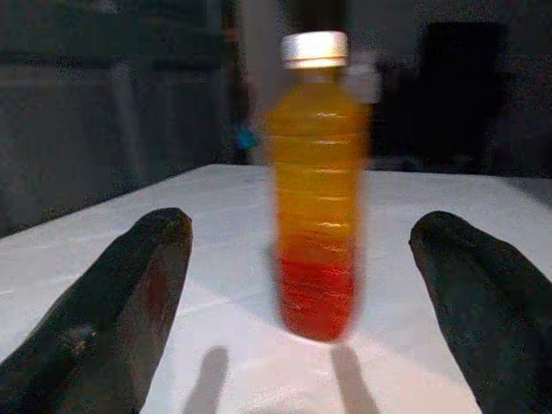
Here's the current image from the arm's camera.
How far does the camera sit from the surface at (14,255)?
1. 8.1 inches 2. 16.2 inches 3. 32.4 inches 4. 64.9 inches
2
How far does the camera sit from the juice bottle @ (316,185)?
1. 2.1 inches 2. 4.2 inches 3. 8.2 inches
3
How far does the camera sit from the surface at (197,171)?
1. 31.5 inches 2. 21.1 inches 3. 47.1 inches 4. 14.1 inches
1
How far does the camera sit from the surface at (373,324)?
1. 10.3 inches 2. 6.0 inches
1
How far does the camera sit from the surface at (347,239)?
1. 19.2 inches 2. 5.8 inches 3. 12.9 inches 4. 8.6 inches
4
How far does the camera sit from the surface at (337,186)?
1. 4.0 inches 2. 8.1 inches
2
